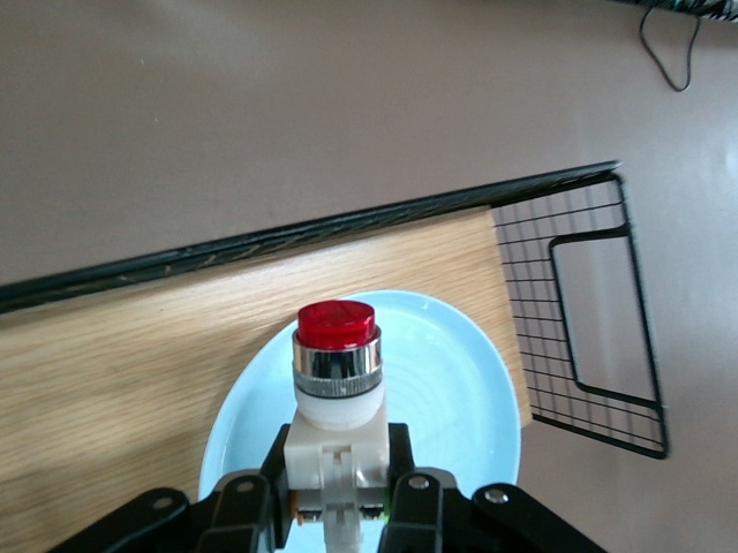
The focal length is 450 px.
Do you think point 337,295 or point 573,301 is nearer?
point 337,295

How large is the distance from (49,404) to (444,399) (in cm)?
19.5

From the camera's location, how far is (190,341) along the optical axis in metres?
0.209

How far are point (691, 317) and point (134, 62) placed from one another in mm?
784

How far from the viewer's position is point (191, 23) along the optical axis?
1.175ft

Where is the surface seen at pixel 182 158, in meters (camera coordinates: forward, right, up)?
(0.354, -0.151, 0.098)

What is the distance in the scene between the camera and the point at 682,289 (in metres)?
0.668

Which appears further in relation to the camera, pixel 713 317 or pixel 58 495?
pixel 713 317

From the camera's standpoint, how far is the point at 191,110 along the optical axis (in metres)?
0.358

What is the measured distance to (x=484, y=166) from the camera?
0.494 m

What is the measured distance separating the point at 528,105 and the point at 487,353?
386mm

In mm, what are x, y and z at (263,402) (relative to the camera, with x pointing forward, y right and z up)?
(218, -53, -59)

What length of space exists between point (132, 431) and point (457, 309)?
0.172 meters

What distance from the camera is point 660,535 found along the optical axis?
0.640 metres

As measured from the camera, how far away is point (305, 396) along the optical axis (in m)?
0.140

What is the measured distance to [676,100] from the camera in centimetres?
66.5

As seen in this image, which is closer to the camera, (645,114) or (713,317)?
(645,114)

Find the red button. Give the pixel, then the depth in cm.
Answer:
[336,346], 13.4 cm
